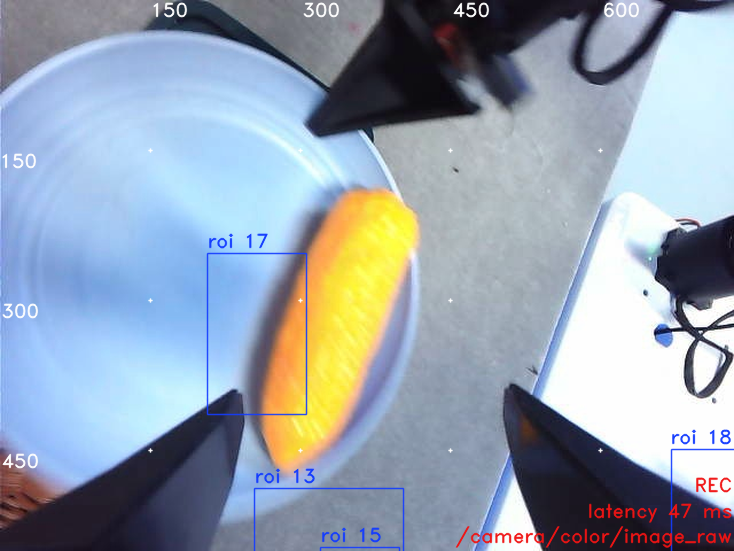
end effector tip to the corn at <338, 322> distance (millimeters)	132
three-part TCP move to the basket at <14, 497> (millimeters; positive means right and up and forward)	(-157, -97, +71)
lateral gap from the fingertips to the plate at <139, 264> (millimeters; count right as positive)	-106
